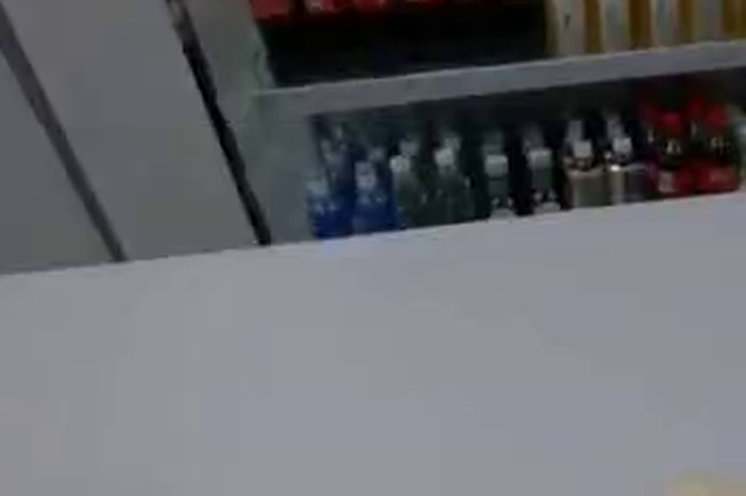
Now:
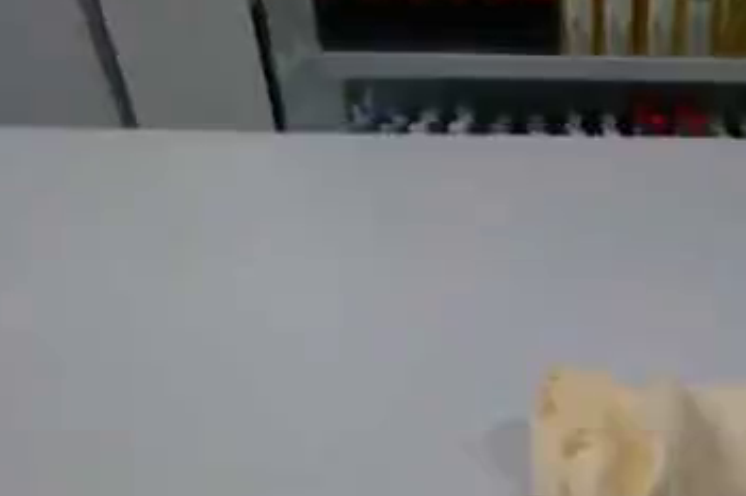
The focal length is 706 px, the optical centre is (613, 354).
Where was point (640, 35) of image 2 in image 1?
[641, 22]
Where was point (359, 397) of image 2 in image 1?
out of view
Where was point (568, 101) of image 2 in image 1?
[566, 104]
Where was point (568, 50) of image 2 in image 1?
[558, 49]
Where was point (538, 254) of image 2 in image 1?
[631, 469]
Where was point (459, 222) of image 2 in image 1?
[491, 406]
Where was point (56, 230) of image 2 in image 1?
out of view
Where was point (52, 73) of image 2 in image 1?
out of view
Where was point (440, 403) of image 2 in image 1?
out of view
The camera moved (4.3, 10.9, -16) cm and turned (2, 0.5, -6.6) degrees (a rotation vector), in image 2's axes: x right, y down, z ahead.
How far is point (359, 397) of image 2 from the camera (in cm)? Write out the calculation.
In image 1: out of view, so can't triangulate
Estimated depth ≈ 29.3 cm
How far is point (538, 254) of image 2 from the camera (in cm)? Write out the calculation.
In image 1: (631, 469)
Lens distortion: small
With the camera's turn undone = (631, 469) rotated by (-2, -0.5, 6.6) degrees = (610, 495)
Disparity in y = 495 − 254 = 241 px
Pixels from centre = 495 − 354 = 141 px
Depth = (focal length × move down − pixels from centre × move ahead) ÷ disparity = (706 × 10.9 − 141 × (-16)) ÷ 241 = (7695.4 − (-2256)) ÷ 241 = 9951.4 ÷ 241 = 41.3 cm
